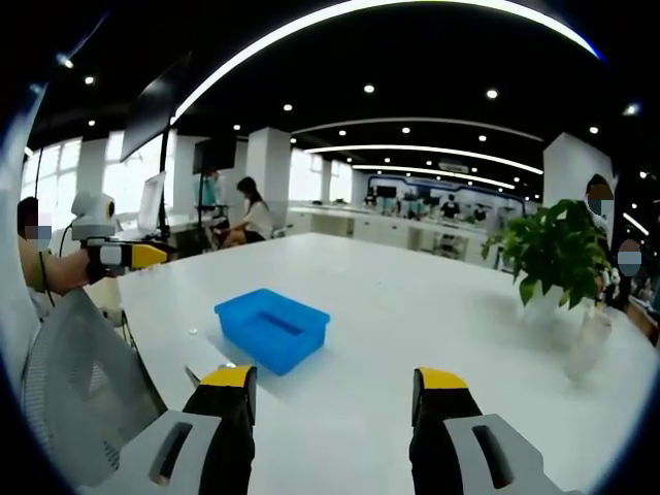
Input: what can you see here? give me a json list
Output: ["tray", "table", "potted plant", "mesh chair", "gripper jaws", "monitors", "people", "ceiling lights", "windows", "pillar"]
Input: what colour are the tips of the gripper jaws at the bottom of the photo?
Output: yellow
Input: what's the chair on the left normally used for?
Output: it's for someone to sit on.
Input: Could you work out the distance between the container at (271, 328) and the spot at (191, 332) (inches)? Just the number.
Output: 6.2
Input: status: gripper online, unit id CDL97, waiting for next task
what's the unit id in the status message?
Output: CDL97
